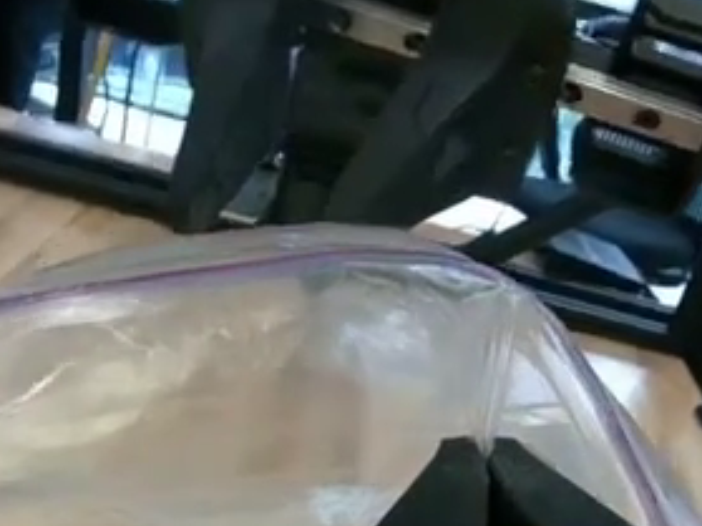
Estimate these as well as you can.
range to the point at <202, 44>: 18.7 centimetres
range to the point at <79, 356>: 17.8 centimetres
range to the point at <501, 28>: 18.2 centimetres
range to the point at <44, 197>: 71.0 centimetres
